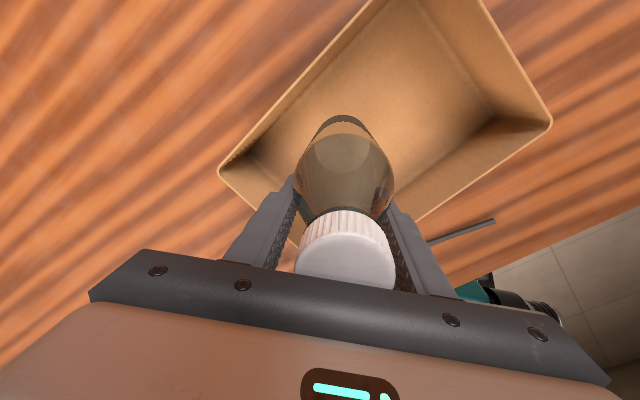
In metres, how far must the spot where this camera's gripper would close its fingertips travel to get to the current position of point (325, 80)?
0.159

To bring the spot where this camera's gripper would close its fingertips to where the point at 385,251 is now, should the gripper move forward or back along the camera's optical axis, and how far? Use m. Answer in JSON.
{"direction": "back", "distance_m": 0.133}

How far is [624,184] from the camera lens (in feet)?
1.045

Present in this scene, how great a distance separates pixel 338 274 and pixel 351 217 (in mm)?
19

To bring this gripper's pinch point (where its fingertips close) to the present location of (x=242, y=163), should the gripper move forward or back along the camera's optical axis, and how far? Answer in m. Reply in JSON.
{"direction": "forward", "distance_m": 0.102}

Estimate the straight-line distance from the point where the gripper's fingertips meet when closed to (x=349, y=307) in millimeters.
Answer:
143

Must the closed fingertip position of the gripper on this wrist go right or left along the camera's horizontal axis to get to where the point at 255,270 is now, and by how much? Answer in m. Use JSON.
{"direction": "left", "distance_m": 0.034}

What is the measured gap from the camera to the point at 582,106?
0.288 meters

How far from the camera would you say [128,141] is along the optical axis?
1.129 ft

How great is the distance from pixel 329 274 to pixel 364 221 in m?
0.020

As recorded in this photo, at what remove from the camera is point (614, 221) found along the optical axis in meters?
1.103

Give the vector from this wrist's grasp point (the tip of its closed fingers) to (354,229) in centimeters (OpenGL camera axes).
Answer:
(-0.4, -1.4, 13.2)

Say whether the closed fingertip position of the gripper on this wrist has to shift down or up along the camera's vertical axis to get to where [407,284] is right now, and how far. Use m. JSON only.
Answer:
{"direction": "down", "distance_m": 0.039}

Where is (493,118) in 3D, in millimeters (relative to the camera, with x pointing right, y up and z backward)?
(200, 94, -293)

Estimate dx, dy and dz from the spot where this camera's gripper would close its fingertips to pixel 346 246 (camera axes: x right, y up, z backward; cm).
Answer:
(-0.6, -1.8, 13.3)

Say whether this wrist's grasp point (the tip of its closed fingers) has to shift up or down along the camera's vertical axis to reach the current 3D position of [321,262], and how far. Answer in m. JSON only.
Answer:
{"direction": "down", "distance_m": 0.024}

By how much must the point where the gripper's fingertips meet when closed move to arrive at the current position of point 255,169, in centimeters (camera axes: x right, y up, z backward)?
(-9.7, 3.4, -11.8)

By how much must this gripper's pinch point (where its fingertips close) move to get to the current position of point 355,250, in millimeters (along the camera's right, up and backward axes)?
(-4, -20, 133)

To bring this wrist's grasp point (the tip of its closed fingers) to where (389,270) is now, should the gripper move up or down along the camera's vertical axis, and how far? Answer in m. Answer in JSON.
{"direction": "down", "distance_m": 0.026}

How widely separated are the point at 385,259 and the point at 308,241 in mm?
24
